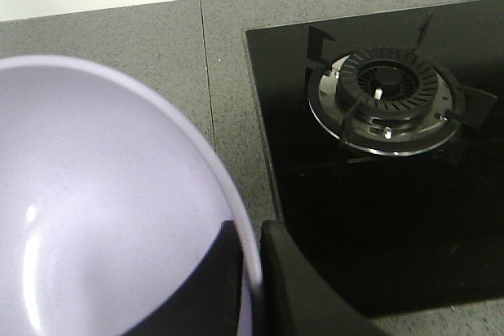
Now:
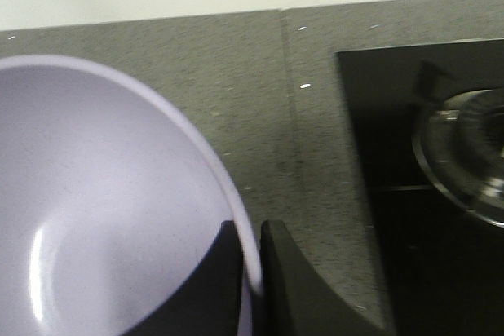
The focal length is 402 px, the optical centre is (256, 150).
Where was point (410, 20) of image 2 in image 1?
[309, 2]
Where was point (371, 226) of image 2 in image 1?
[272, 163]
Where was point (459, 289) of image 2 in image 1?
[340, 201]
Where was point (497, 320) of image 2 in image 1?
[369, 221]
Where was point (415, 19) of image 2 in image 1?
[313, 1]
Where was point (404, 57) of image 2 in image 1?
[303, 31]
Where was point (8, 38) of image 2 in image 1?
out of view
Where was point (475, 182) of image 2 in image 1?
[353, 121]
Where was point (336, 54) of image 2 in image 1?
[245, 32]
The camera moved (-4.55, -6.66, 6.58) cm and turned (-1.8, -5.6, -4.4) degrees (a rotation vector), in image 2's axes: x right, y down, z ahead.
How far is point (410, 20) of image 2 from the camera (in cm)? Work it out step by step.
Same point in image 1: (309, 2)
Lens distortion: small
Corrected for the turn = (309, 2) rotated by (1.8, 5.6, 4.4) degrees = (363, -9)
Shift in x = 363 - 410 = -47 px
Pixels from centre = 363 - 256 = 107 px
Depth = (focal length * move right - pixels from centre * move ahead) / shift = (402 * (-4.55) - 107 * 6.58) / (-47) = (-1829.1 - 704.06) / (-47) = -2533.16 / (-47) = 53.9 cm
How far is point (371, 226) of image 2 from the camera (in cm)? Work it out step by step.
Same point in image 1: (272, 163)
Lens distortion: small
Corrected for the turn = (272, 163) rotated by (1.8, 5.6, 4.4) degrees = (311, 153)
Shift in y = 153 - 226 = -73 px
Pixels from centre = 153 - 150 = 3 px
Depth = (focal length * move down - pixels from centre * move ahead) / shift = (402 * (-6.66) - 3 * 6.58) / (-73) = (-2677.32 - 19.74) / (-73) = -2697.06 / (-73) = 36.9 cm
